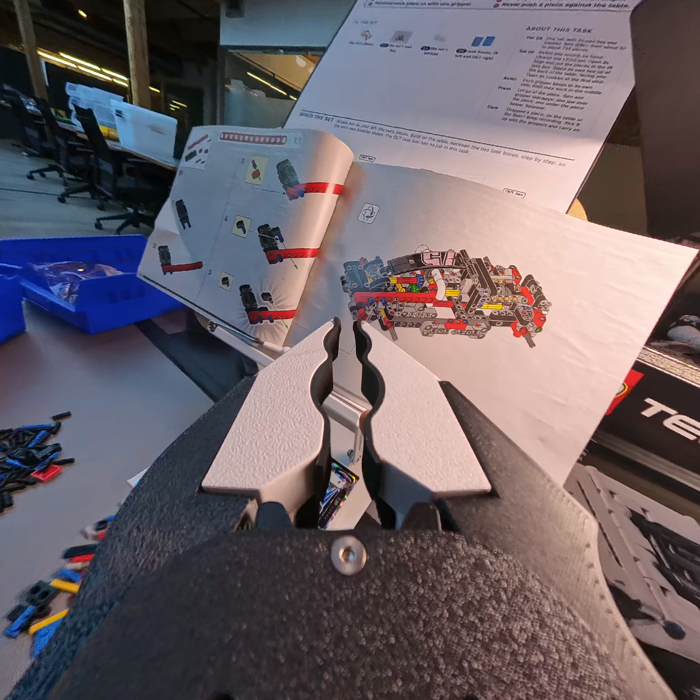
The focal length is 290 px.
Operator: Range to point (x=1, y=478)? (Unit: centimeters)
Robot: 28.1 centimeters or so.
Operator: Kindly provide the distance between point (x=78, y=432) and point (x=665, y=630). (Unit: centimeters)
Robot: roughly 58.4 centimeters
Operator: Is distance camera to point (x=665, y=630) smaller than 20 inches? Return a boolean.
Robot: True
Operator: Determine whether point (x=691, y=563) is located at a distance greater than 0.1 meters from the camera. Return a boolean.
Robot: True
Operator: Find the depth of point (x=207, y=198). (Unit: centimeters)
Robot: Estimated at 31.9 centimeters.
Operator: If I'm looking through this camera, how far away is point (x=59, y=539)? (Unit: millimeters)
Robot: It's 256 millimeters away.
